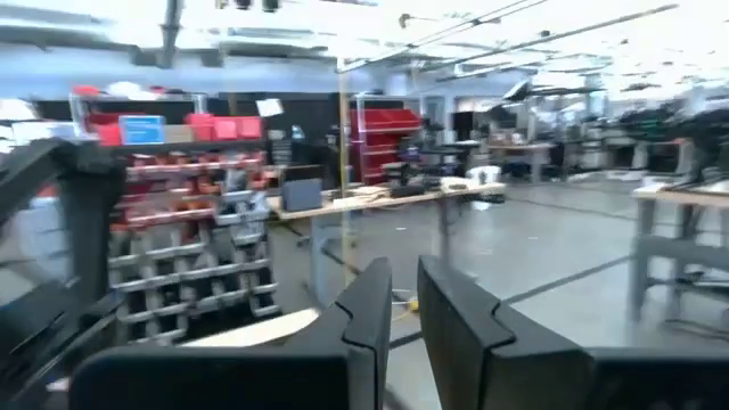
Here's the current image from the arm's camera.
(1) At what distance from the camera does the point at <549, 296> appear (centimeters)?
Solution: Roughly 270.3 cm from the viewpoint.
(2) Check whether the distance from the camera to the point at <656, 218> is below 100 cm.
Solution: nope
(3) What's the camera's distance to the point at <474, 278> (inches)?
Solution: Estimated at 119.8 in.
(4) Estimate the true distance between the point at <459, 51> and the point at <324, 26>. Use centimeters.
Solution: Around 210.4 cm.
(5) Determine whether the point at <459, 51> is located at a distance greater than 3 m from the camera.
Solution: yep
